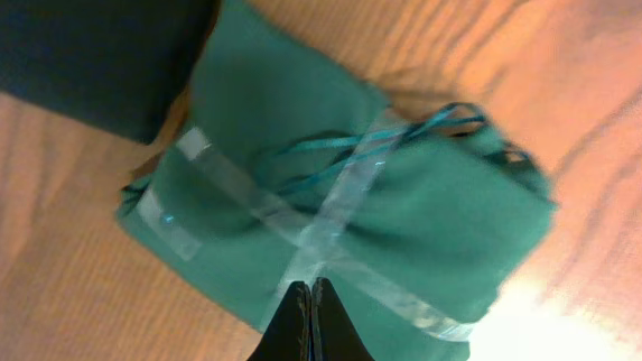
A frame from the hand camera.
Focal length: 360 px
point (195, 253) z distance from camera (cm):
17
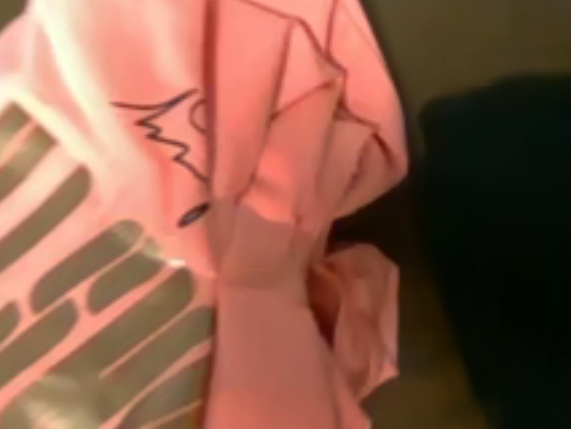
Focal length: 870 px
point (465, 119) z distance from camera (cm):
25
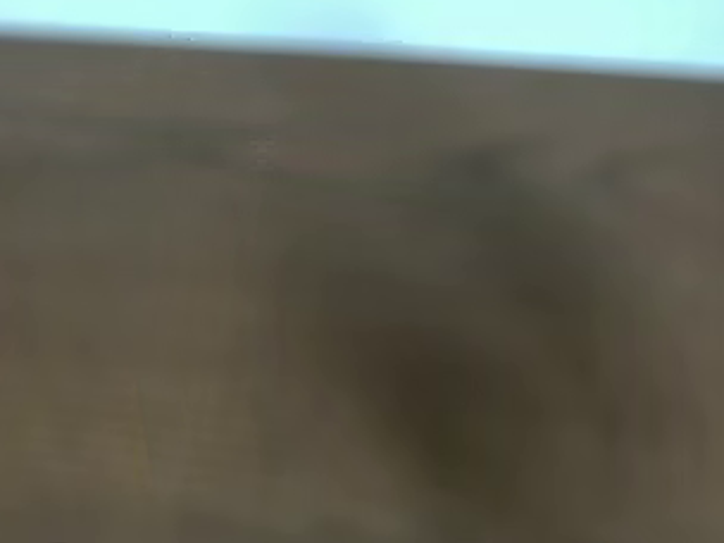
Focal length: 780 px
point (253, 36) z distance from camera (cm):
60
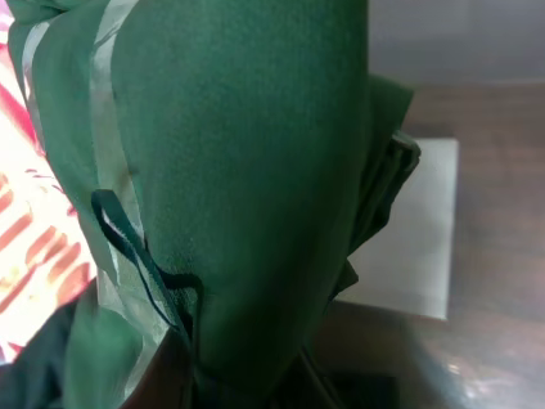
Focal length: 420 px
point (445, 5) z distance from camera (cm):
17
